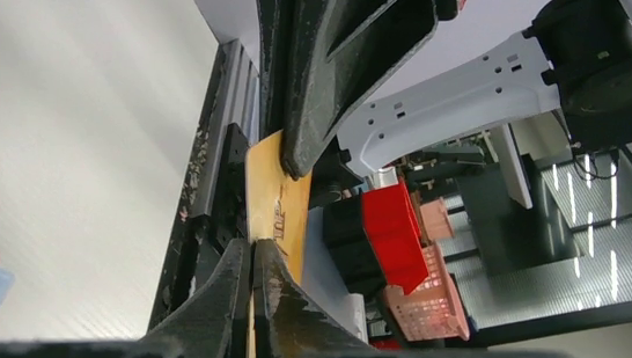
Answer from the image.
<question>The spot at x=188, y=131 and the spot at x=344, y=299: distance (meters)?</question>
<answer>0.537 m</answer>
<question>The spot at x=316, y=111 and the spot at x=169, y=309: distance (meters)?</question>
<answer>0.293 m</answer>
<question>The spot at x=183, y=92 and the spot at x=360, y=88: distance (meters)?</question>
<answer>0.407 m</answer>
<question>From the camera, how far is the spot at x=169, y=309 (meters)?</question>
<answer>0.394 m</answer>
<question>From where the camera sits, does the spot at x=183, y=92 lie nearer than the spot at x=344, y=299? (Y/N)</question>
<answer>Y</answer>
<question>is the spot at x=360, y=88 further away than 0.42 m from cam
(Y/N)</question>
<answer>N</answer>
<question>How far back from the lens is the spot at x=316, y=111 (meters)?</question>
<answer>0.159 m</answer>
